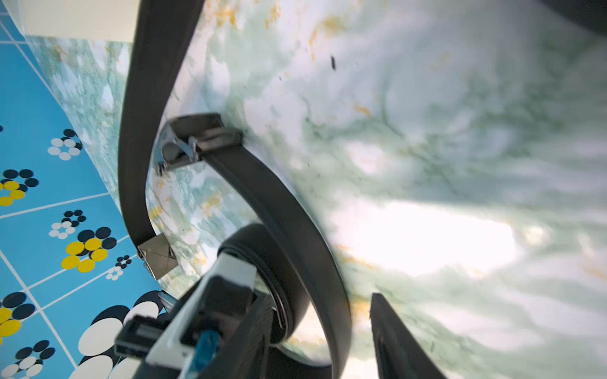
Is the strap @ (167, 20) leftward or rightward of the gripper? Left.
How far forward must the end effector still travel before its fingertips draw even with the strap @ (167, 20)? Approximately 0.112 metres.
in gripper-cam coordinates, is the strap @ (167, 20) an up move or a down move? Up.
